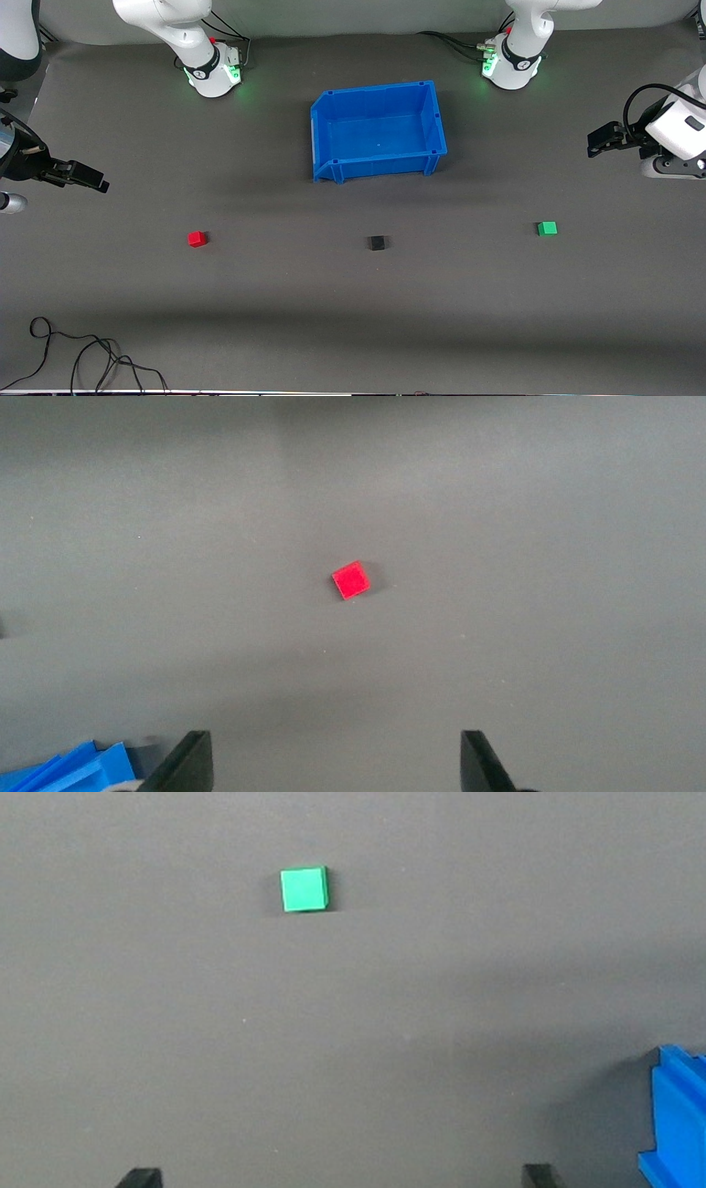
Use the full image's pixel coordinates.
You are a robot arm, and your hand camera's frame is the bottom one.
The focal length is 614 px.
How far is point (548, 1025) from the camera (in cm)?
59.5
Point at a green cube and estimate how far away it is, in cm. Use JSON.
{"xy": [302, 888], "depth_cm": 53.2}
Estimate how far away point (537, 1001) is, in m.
0.589
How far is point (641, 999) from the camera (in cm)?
58.7
